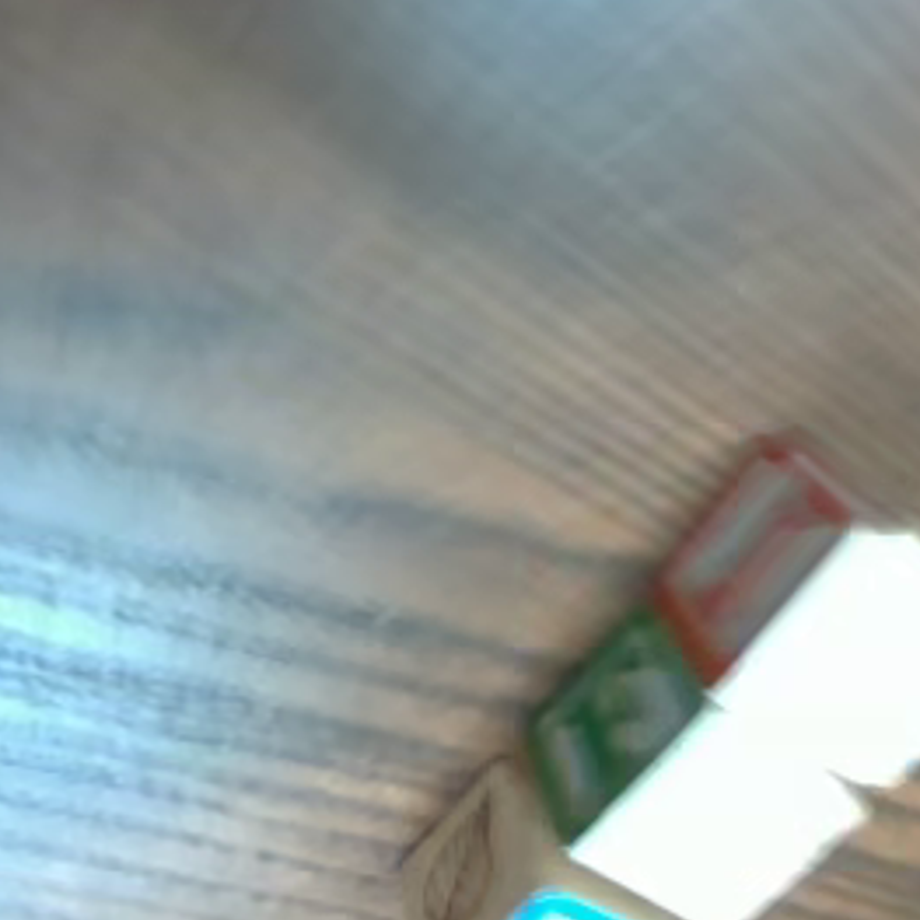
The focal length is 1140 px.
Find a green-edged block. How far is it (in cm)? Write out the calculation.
Position in the image: (620, 711)
Edge pixels: (542, 791), (677, 649)
Size in the image = sqrt((677 - 542)**2 + (791 - 649)**2) = 196 px
Physical size ~ 2.9 cm
Distance = focal length * physical size / size in the image = 1140 * 2.9 / 196 = 16.9 cm
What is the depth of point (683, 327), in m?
0.152
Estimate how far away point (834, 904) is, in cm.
21.8
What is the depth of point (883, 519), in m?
0.175
